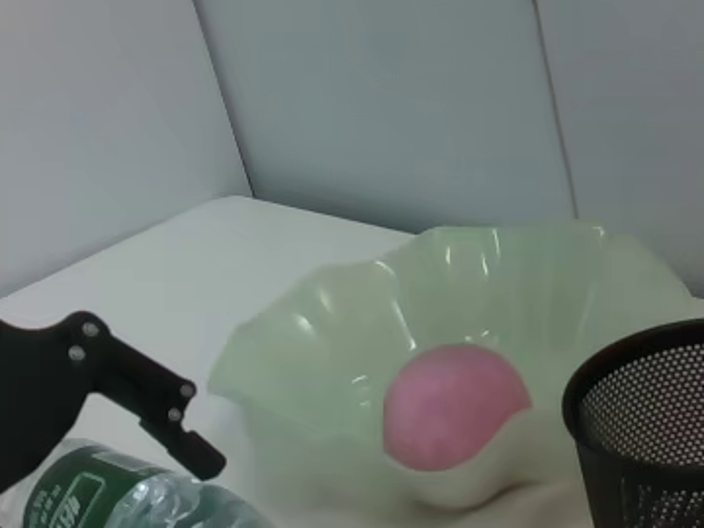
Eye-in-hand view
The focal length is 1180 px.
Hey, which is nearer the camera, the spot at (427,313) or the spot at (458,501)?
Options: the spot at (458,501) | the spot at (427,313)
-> the spot at (458,501)
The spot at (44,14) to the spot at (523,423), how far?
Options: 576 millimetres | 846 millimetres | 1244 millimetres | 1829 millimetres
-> 576 millimetres
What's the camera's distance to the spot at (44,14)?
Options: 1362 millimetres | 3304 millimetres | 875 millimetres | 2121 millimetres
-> 875 millimetres
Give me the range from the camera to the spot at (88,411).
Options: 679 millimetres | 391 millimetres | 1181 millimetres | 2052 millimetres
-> 679 millimetres
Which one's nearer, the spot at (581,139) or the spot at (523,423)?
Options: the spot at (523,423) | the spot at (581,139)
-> the spot at (523,423)
